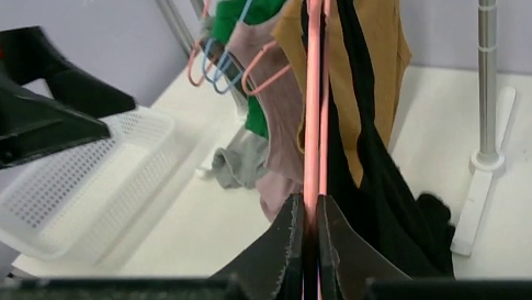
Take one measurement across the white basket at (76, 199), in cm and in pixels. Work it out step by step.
Real span: about 36.1 cm
Opposite edges: (23, 252), (166, 114)
Span in pixels = sqrt((166 - 23)^2 + (252 - 114)^2) = 199 px
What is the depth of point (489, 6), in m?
0.518
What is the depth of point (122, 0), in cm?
102.9
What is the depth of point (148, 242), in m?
0.808
